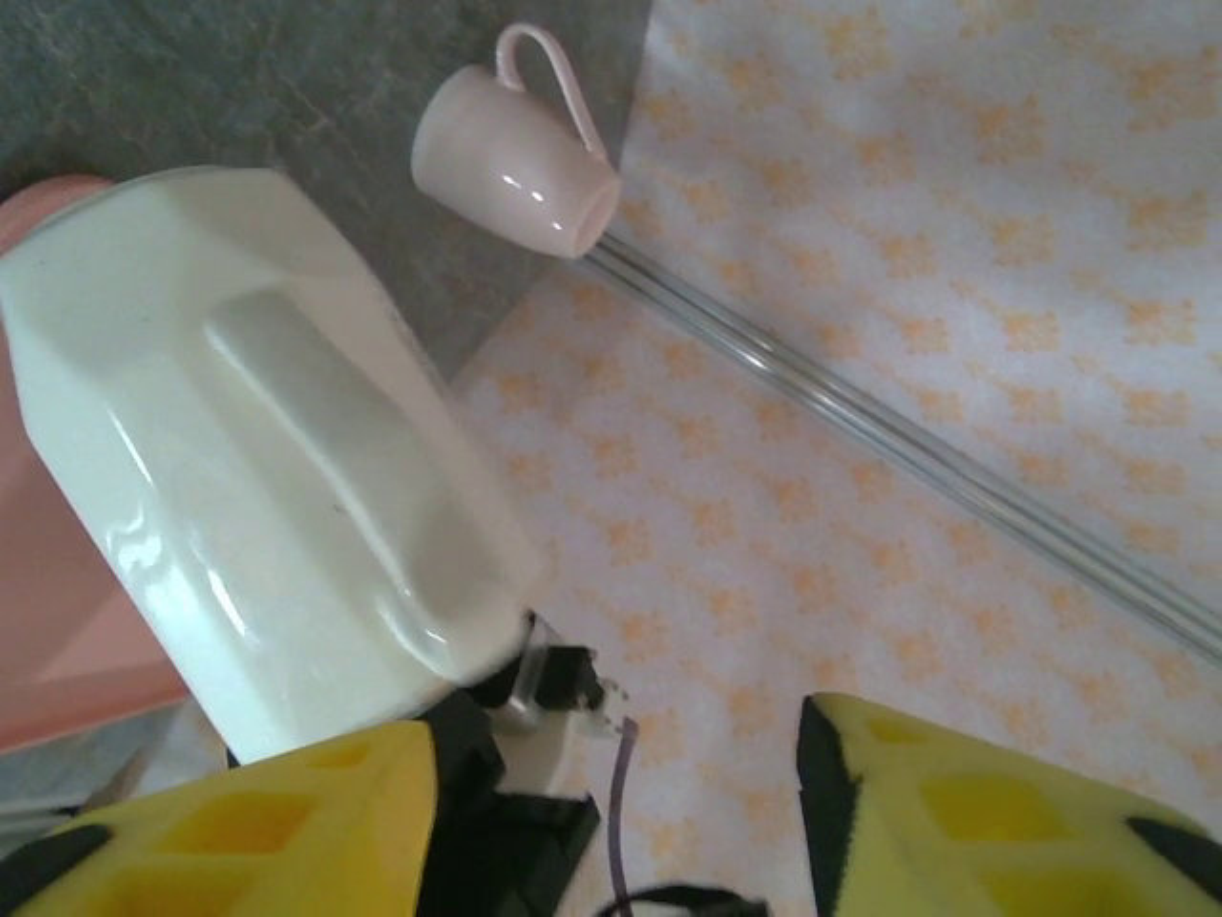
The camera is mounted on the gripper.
### Give me the range from the camera to the mug. Answer in cm. Number only.
40.5

### I'd like to know the width of the mug. Answer in cm. Number only.
11.0

